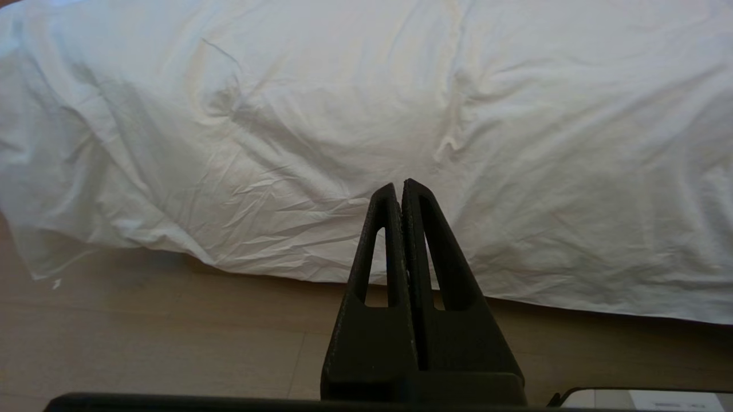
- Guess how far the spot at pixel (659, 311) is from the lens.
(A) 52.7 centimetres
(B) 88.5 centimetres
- (A)
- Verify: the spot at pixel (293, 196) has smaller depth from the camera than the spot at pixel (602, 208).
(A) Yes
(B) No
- (B)
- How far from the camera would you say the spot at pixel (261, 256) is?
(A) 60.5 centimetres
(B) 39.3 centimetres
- (A)
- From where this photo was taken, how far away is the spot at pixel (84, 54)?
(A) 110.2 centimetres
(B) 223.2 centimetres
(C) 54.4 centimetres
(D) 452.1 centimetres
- (C)
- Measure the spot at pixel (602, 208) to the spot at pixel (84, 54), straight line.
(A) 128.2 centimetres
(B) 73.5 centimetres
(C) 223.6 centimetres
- (B)
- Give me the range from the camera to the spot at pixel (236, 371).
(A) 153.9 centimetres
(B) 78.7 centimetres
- (B)
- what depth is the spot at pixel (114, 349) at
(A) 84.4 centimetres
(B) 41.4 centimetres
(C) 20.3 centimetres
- (A)
